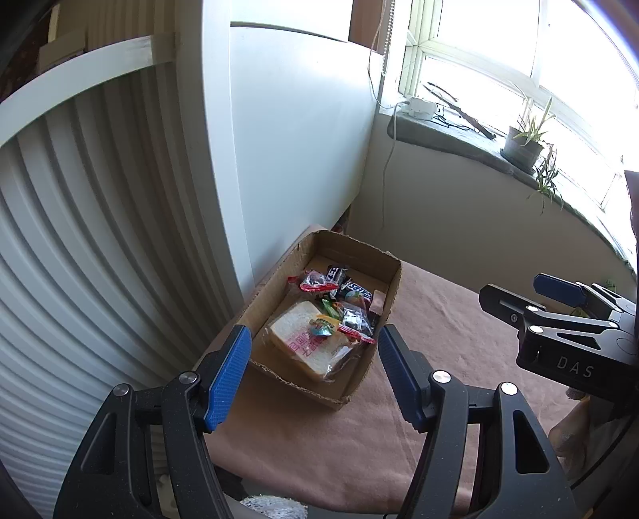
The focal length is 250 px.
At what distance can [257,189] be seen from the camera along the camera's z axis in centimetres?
31.1

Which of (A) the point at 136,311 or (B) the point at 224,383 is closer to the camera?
(B) the point at 224,383

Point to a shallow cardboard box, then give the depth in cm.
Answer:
(359, 255), 42.9 cm

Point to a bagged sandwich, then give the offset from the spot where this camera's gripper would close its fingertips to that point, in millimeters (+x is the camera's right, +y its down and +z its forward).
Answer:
(307, 343), offset (-9, 66, 172)

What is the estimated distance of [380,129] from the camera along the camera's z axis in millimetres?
679

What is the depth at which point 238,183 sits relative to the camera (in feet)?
0.856

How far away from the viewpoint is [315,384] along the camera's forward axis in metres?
0.301

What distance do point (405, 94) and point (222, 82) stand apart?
1344 mm

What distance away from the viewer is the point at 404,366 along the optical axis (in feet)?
0.269

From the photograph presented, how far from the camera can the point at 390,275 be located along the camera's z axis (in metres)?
0.417

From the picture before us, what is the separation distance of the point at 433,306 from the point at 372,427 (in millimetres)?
244

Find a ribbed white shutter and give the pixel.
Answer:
[80, 239]

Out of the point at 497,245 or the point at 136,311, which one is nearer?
the point at 136,311

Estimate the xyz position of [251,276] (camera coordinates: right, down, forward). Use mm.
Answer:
(-101, 19, 381)

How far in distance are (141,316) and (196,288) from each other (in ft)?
0.456

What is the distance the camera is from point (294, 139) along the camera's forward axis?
33.7 cm

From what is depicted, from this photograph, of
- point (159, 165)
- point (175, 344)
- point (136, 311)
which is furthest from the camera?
point (175, 344)

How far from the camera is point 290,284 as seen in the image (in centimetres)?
40.7

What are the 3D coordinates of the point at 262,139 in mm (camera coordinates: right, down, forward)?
(-65, -156, 272)

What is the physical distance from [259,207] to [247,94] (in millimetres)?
163
